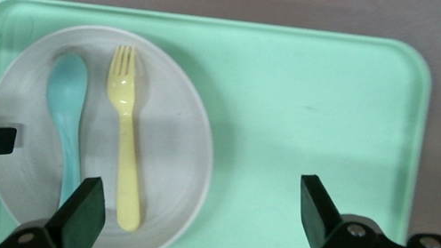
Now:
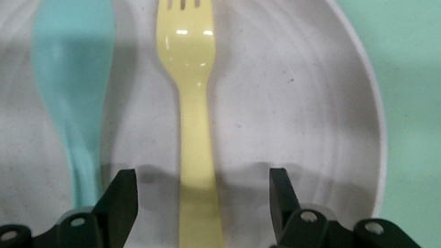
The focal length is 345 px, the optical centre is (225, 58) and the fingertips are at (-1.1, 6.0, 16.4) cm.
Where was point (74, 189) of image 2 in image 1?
[65, 162]
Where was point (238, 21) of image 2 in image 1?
[152, 79]
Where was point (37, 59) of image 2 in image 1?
[49, 94]
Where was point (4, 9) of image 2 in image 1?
[35, 67]
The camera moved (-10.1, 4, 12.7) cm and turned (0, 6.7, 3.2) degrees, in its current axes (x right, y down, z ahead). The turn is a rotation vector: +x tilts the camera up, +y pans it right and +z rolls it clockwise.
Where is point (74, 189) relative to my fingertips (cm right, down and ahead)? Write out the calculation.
Same point in image 1: (65, 162)
Lens distortion: small
Corrected for the turn = (65, 162) rotated by (0, -6.7, -3.2) degrees = (20, 179)
Parallax in x = 20 - 74 = -54 px
Pixels from centre = 20 - 225 = -205 px
Depth = (focal length * move right - pixels from centre * move ahead) / parallax = (345 * (-10.1) - (-205) * 12.7) / (-54) = (-3484.5 - (-2603.5)) / (-54) = -881 / (-54) = 16.3 cm
Right of the camera = (x - centre x) * depth / focal length = (74 - 225) * 16.3 / 345 = -7.1 cm
Down from the camera = (y - centre y) * depth / focal length = (189 - 58) * 16.3 / 345 = 6.2 cm
Offset = (right, down, depth) - fingertips = (-7.1, 6.2, 16.3) - (-1.1, 6.0, 16.4) = (-6.0, 0.2, -0.1) cm
Between the fingers? no
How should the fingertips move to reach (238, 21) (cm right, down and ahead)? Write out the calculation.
Same point in image 1: (152, 79)
Lens distortion: small
Corrected for the turn = (152, 79) rotated by (0, -6.7, -3.2) degrees = (110, 85)
Parallax in x = 110 - 238 = -128 px
Pixels from centre = 110 - 225 = -115 px
Depth = (focal length * move right - pixels from centre * move ahead) / parallax = (345 * (-10.1) - (-115) * 12.7) / (-128) = (-3484.5 - (-1460.5)) / (-128) = -2024 / (-128) = 15.8 cm
Right of the camera = (x - centre x) * depth / focal length = (238 - 225) * 15.8 / 345 = 0.6 cm
Down from the camera = (y - centre y) * depth / focal length = (21 - 58) * 15.8 / 345 = -1.7 cm
Offset = (right, down, depth) - fingertips = (0.6, -1.7, 15.8) - (-1.1, 6.0, 16.4) = (1.7, -7.7, -0.6) cm
Between the fingers? no
